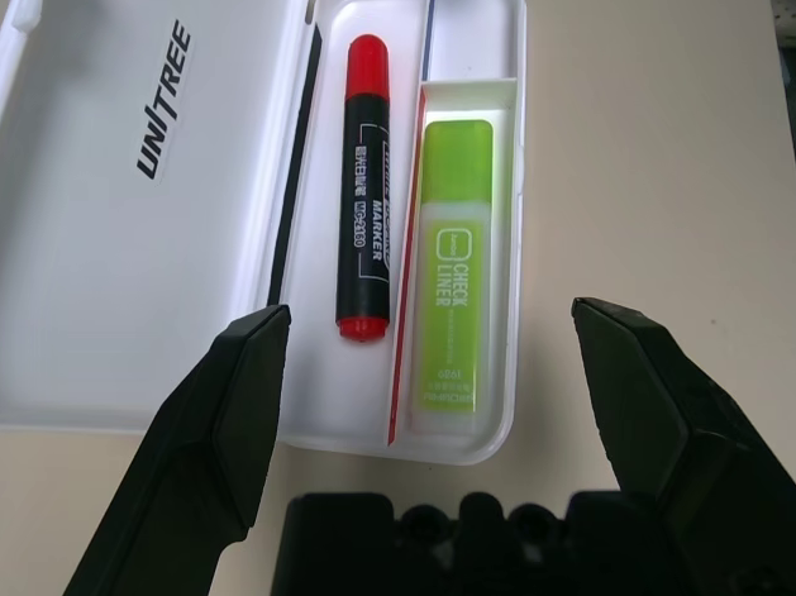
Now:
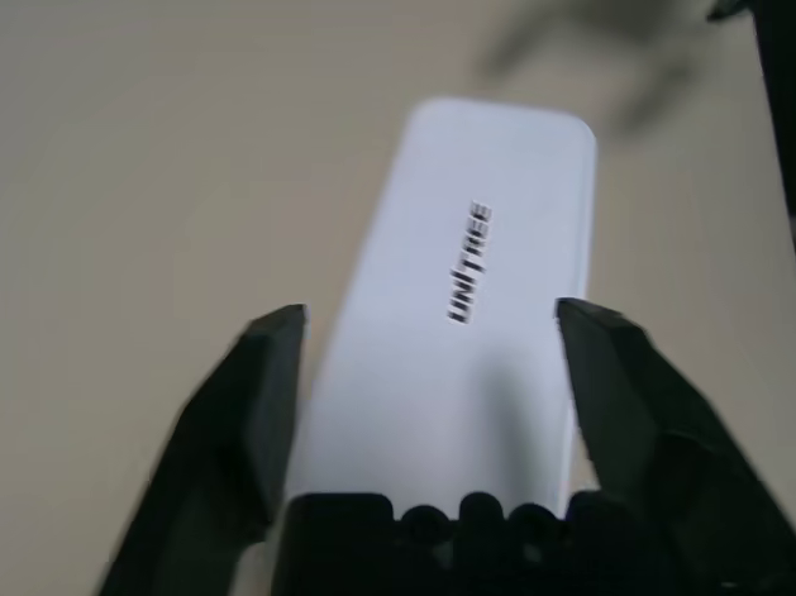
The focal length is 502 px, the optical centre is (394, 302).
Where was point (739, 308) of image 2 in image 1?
[718, 137]
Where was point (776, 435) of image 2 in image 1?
[759, 276]
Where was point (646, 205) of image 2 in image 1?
[604, 32]
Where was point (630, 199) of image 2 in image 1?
[586, 28]
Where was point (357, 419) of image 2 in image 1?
[311, 345]
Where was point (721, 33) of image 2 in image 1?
out of view
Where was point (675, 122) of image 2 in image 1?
out of view
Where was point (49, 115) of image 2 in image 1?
out of view
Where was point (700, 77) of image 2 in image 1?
out of view
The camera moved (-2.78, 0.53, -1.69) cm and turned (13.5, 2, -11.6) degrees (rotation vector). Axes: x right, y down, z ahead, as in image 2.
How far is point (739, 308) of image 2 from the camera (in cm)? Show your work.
Same point in image 1: (718, 137)
Lens distortion: small
With the camera's turn undone = (718, 137) rotated by (-13.5, -2, 11.6) degrees = (697, 324)
Parallax in x = 697 - 739 = -42 px
Pixels from centre = 697 - 394 = 303 px
Depth = (focal length × move right - pixels from centre × move ahead) / parallax = (502 × (-2.78) - 303 × (-1.69)) / (-42) = (-1395.56 - (-512.07)) / (-42) = -883.49 / (-42) = 21.0 cm
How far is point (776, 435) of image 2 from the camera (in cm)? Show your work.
Same point in image 1: (759, 276)
Lens distortion: small
With the camera's turn undone = (759, 276) rotated by (-13.5, -2, 11.6) degrees = (730, 467)
Parallax in x = 730 - 776 = -46 px
Pixels from centre = 730 - 394 = 336 px
Depth = (focal length × move right - pixels from centre × move ahead) / parallax = (502 × (-2.78) - 336 × (-1.69)) / (-46) = (-1395.56 - (-567.84)) / (-46) = -827.72 / (-46) = 18.0 cm
